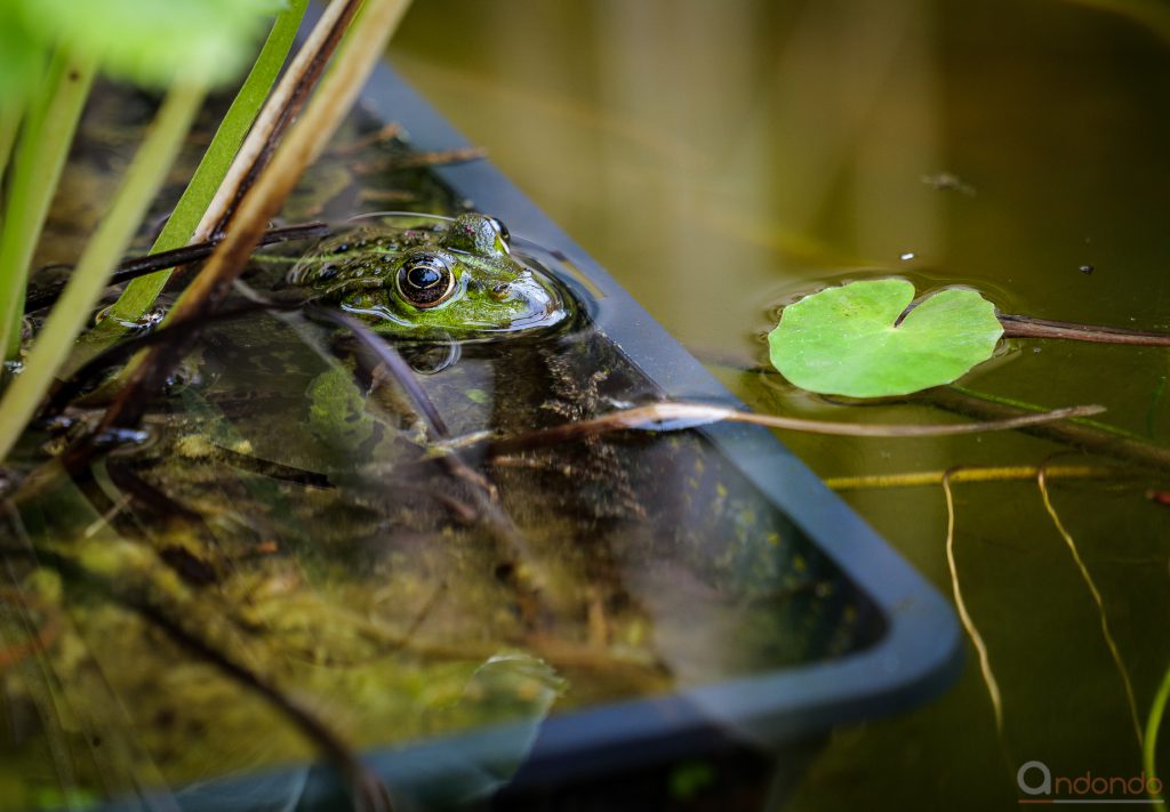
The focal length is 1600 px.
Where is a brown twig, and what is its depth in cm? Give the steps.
Location: (175, 259)
Opposite edges: (25, 299), (327, 225)
Size in the image = sqrt((327 - 25)^2 + (299 - 225)^2) = 311 px
True size ≈ 4.8 cm
Distance from the camera = focal length * true size / size in the image = 1600 * 4.8 / 311 = 24.7 cm
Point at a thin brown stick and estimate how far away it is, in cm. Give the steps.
Location: (771, 421)
Opposite edges: (477, 435), (1099, 412)
Size in the image = sqrt((1099 - 477)^2 + (435 - 412)^2) = 622 px
True size ≈ 9.3 cm
Distance from the camera = focal length * true size / size in the image = 1600 * 9.3 / 622 = 23.9 cm
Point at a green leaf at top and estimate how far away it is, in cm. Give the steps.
Location: (878, 343)
Opposite edges: (770, 347), (1002, 329)
Size in the image = sqrt((1002 - 770)^2 + (347 - 329)^2) = 233 px
True size ≈ 3.8 cm
Distance from the camera = focal length * true size / size in the image = 1600 * 3.8 / 233 = 26.1 cm
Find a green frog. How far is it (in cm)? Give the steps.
Location: (433, 280)
Opposite edges: (295, 266), (569, 298)
Size in the image = sqrt((569 - 295)^2 + (298 - 266)^2) = 276 px
True size ≈ 4.9 cm
Distance from the camera = focal length * true size / size in the image = 1600 * 4.9 / 276 = 28.4 cm
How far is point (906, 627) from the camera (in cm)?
20.4
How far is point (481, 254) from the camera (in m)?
0.282
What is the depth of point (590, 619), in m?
0.212
